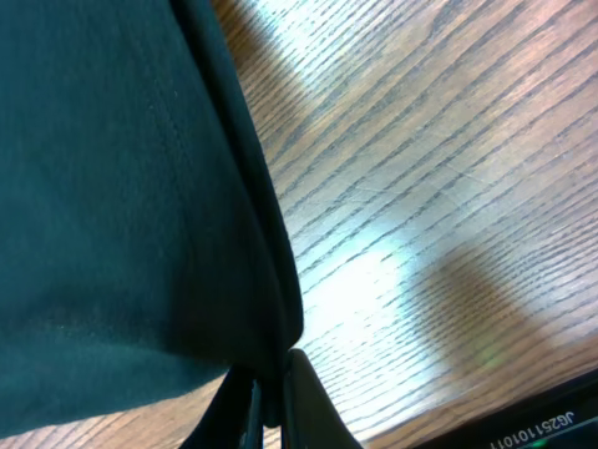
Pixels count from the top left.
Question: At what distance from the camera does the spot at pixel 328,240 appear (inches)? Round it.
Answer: 8

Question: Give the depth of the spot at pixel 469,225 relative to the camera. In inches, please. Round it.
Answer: 8

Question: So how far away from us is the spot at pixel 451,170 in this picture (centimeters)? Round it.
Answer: 19

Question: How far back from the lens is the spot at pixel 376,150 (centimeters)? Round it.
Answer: 19

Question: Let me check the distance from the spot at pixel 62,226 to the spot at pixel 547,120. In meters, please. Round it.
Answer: 0.22

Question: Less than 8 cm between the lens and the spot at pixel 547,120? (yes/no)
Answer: No

